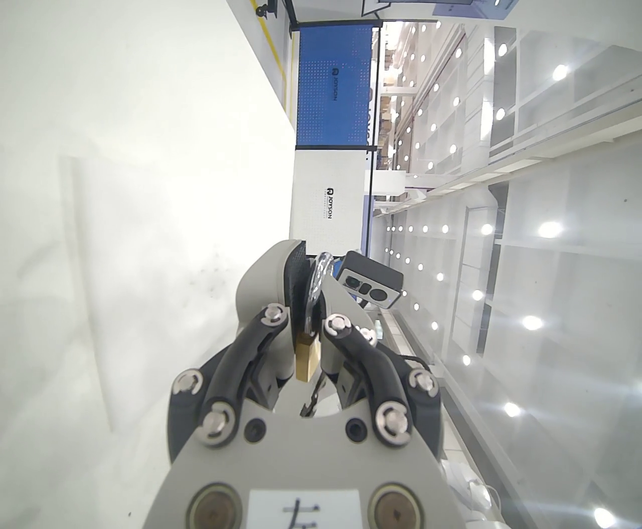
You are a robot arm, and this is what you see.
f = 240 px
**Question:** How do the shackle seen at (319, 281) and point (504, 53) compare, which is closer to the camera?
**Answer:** the shackle seen at (319, 281)

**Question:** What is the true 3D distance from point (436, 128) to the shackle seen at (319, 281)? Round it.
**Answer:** about 651 centimetres

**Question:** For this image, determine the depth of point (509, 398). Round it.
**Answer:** about 371 centimetres

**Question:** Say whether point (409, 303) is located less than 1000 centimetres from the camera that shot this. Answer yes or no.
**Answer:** yes

